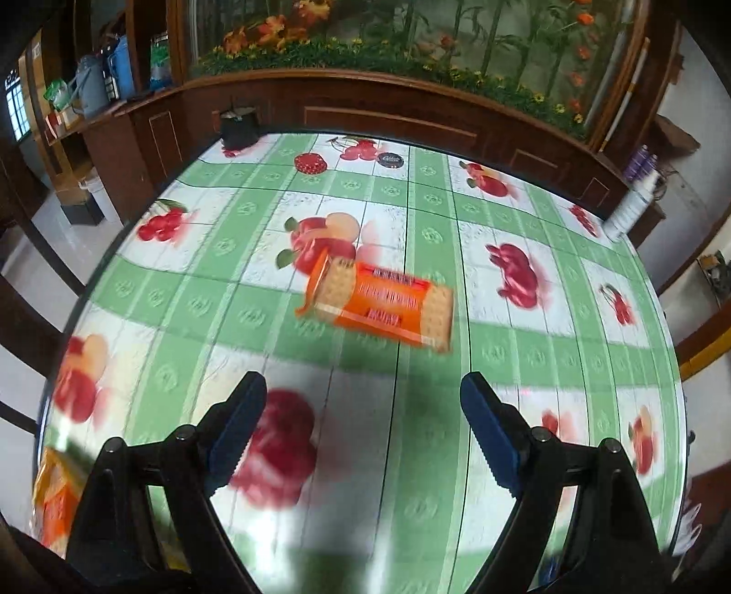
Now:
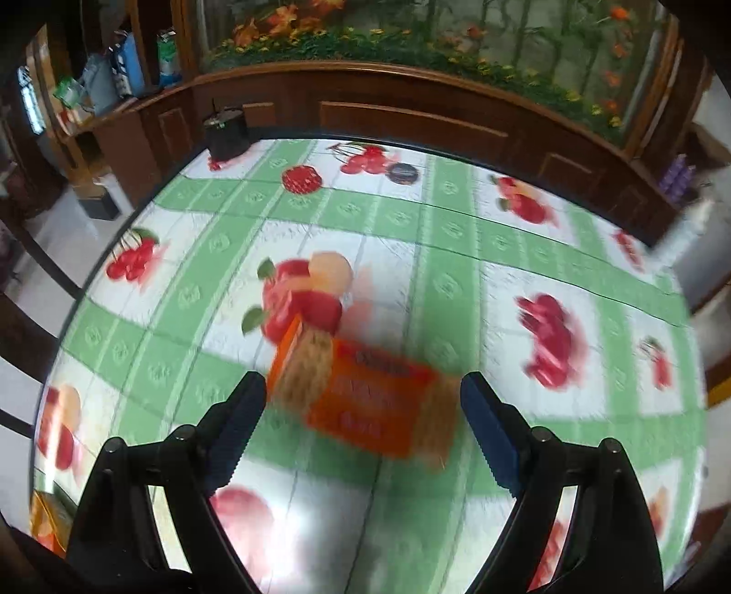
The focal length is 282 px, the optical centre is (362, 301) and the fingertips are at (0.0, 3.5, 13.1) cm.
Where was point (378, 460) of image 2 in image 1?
[398, 349]
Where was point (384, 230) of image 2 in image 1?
[381, 199]
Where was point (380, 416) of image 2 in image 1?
[396, 311]
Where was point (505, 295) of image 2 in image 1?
[477, 243]
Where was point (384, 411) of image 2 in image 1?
[399, 306]
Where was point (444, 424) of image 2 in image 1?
[443, 317]
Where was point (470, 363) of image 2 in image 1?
[455, 284]
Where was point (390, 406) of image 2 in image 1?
[402, 303]
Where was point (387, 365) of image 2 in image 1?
[397, 277]
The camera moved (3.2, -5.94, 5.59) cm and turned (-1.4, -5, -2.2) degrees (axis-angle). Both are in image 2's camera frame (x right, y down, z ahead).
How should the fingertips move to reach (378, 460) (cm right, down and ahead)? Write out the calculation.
In image 1: (398, 349)
Lens distortion: too large to triangulate
Estimated depth ≈ 14.8 cm
Right of the camera ≈ 1.0 cm
Down from the camera ≈ 9.4 cm
From the fingertips = (right, down, depth) - fingertips = (1.0, 9.4, 14.8) - (0.0, 3.5, 13.1) = (1.0, 5.9, 1.7) cm
If I closed now, would that point be between the fingertips? no
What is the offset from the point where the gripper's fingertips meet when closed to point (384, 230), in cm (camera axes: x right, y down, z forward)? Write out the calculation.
In image 1: (381, 199)
Lens distortion: too large to triangulate
Estimated depth ≈ 24.0 cm
Right of the camera ≈ 2.0 cm
Down from the camera ≈ -6.2 cm
From the fingertips = (right, down, depth) - fingertips = (2.0, -6.2, 24.0) - (0.0, 3.5, 13.1) = (2.0, -9.7, 10.9) cm
If I closed now, would that point be between the fingertips? no
